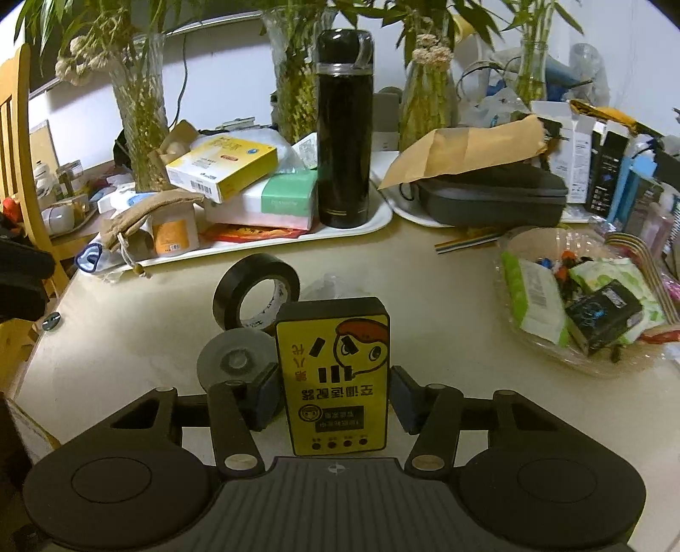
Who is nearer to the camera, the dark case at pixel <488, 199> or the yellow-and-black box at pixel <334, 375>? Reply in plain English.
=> Pretty sure it's the yellow-and-black box.
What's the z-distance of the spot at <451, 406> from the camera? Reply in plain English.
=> Its depth is about 8.1 cm.
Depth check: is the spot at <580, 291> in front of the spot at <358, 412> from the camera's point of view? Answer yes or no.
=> no
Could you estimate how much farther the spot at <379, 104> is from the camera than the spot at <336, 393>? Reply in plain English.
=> Roughly 54.2 cm farther from the camera.
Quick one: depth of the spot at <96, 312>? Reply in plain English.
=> Approximately 29.3 cm.
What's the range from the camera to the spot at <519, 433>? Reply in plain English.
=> Close to 6.1 cm.
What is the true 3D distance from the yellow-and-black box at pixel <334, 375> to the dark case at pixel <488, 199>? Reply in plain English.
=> Best guess: 29.7 cm.
